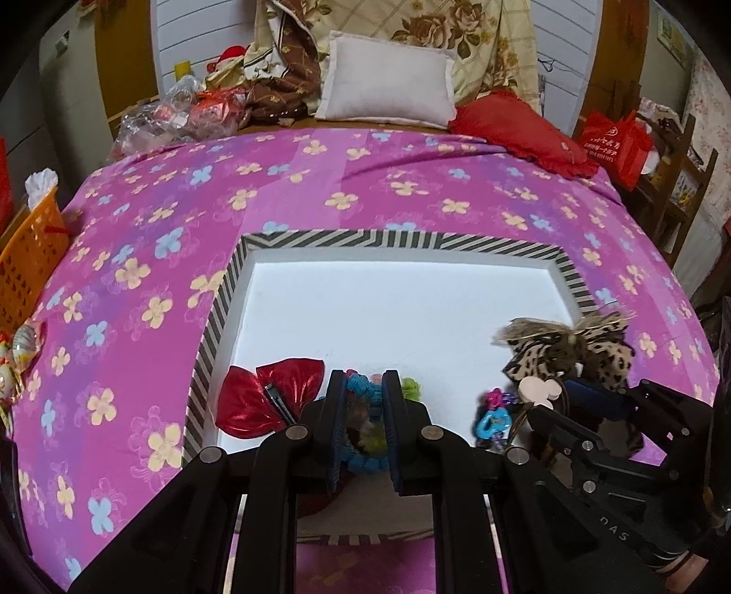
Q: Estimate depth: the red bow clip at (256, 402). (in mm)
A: I'd say 160 mm.
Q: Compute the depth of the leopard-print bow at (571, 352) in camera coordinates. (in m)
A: I'd estimate 0.177 m.
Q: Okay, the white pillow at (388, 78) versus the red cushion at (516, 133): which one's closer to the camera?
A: The red cushion, by the look of it.
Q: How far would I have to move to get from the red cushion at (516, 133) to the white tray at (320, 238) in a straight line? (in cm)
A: Close to 61.2 cm.
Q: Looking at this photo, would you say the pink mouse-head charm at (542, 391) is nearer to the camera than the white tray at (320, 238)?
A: Yes.
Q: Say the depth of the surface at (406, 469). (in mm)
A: Close to 68 mm.
